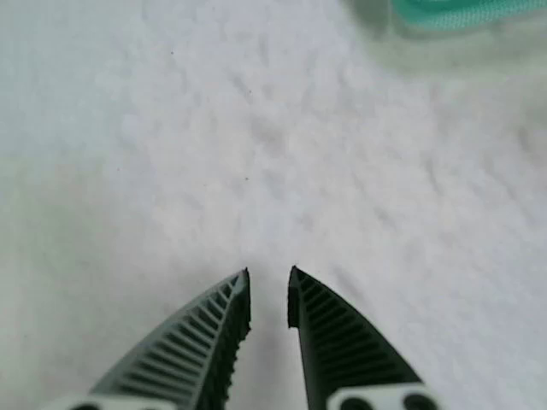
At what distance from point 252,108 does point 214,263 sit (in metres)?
0.073

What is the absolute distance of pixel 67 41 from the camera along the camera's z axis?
8.32 inches

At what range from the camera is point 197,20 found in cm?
19.6

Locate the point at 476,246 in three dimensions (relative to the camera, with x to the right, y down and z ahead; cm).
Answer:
(7.9, 1.6, 15.1)

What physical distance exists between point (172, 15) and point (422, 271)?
0.174 m

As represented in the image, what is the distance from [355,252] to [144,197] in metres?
0.098

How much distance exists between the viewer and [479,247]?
0.493ft

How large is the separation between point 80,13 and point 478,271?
23.6 cm

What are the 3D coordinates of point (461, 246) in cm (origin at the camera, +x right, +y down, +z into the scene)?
(7.4, 1.6, 15.2)

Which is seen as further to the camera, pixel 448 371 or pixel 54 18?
pixel 54 18

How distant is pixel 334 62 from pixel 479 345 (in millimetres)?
132

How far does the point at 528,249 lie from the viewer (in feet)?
0.473

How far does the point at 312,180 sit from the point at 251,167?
0.093 ft

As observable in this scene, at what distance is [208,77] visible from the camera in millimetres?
189

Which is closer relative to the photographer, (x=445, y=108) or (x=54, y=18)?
(x=445, y=108)

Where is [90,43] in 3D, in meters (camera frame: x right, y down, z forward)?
(-0.098, -0.087, 0.207)

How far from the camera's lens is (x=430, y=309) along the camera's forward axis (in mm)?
149

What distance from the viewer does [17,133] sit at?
0.670 ft

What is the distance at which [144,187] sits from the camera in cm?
18.0

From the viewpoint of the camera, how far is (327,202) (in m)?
0.164
